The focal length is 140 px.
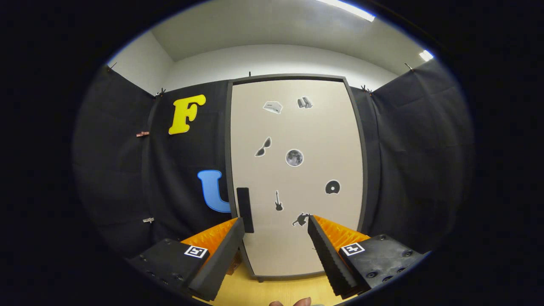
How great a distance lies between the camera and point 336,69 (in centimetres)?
117.9

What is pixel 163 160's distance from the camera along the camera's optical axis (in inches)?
28.59

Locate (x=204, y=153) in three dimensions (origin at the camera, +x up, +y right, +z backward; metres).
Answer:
(0.035, -0.436, -0.780)

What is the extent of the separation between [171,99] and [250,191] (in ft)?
3.571

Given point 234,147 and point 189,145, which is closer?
point 234,147

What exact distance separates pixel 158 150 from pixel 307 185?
99.2 cm

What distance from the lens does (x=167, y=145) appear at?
0.754 meters

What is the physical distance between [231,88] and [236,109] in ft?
0.294

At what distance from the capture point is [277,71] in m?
1.105

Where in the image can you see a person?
[305,302]

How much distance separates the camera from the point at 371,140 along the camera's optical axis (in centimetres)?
96.6

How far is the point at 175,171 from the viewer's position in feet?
2.453

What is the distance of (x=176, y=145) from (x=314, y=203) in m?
0.910

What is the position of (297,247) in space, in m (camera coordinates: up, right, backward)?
(-0.296, 0.062, -0.320)

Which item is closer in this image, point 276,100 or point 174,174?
point 276,100

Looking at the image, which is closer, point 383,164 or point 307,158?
point 307,158

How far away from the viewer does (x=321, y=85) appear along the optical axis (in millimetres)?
339

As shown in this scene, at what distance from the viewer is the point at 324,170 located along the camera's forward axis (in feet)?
1.075
